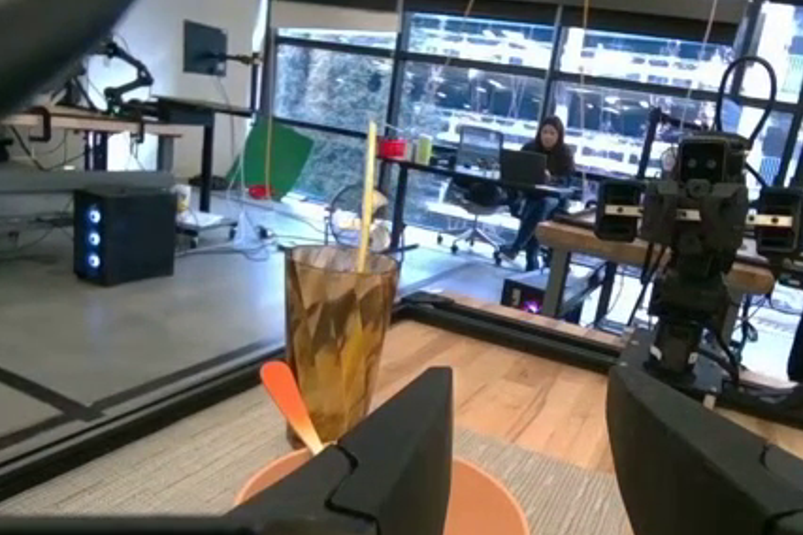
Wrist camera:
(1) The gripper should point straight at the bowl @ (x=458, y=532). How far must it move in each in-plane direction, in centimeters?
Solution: left: 2.2 cm; down: 18.8 cm
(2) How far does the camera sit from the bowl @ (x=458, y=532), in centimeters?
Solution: 34.3 cm
